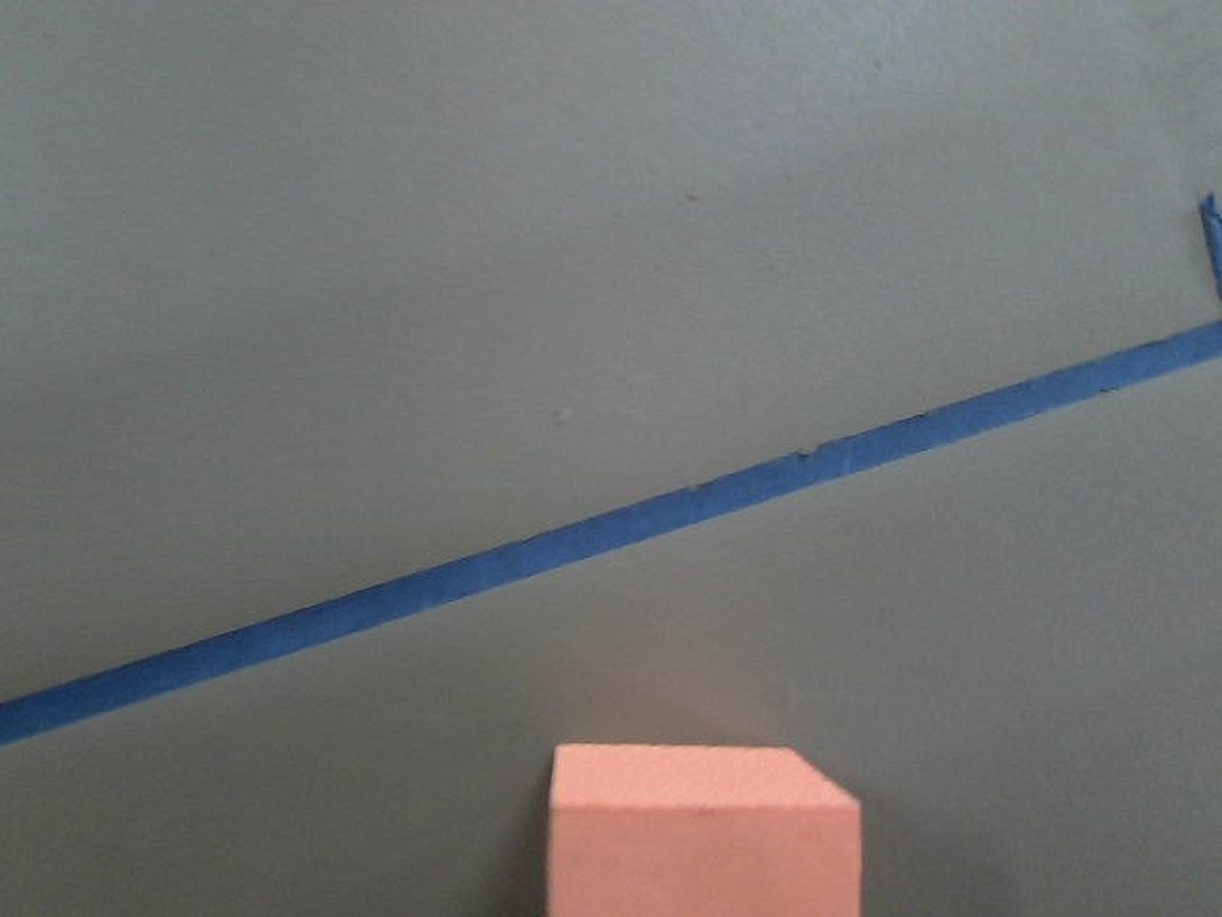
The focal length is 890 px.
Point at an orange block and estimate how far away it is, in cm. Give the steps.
Pixel: (663, 830)
Opposite edges: (550, 831), (860, 831)
Size in the image = 860 − 550 = 310 px
True size ≈ 6.0 cm
Distance = focal length × true size / size in the image = 890 × 6.0 / 310 = 17.2 cm
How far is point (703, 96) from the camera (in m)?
0.25
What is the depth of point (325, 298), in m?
0.24
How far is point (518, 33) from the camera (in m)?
0.25
